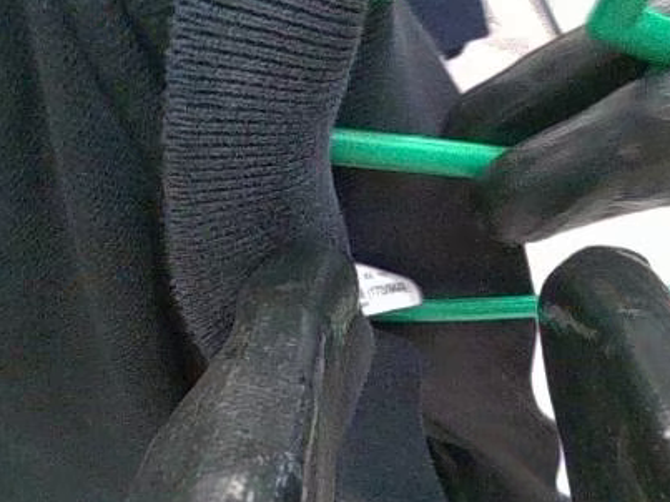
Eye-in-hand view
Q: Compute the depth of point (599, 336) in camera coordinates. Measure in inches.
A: 2.9 inches
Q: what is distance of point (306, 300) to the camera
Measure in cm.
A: 8.0 centimetres
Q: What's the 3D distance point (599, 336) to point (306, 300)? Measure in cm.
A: 3.4 centimetres
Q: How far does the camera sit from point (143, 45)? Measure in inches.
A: 3.6 inches
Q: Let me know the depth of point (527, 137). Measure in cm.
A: 12.1 centimetres
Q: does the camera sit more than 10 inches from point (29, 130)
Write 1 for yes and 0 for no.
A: 0
